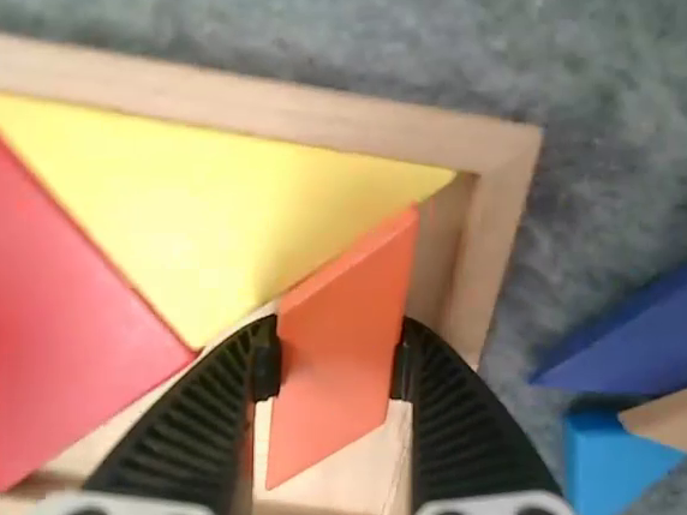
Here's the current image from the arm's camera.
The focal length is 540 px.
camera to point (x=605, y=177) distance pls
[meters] approx. 0.116 meters
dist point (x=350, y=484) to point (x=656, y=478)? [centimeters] approx. 7.6 centimeters
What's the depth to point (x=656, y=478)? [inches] approx. 5.3 inches
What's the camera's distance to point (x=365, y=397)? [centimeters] approx. 12.3 centimeters
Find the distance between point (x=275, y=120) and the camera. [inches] approx. 4.2 inches
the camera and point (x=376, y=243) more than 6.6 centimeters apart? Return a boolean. true
